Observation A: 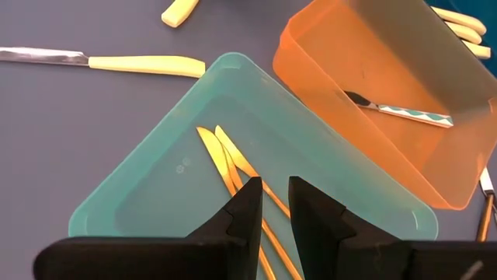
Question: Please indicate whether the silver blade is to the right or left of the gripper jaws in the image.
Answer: Left

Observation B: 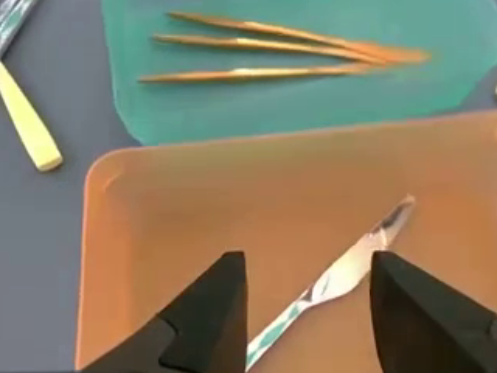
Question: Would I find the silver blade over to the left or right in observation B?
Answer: Right

